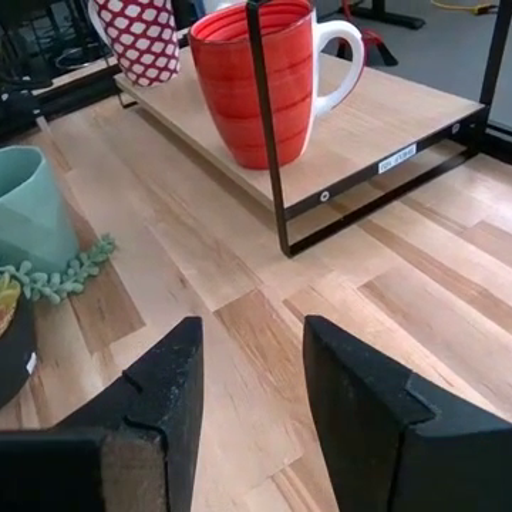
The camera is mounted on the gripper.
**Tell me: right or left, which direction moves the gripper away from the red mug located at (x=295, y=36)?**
left

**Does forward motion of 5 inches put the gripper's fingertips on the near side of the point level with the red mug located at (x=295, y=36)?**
Yes

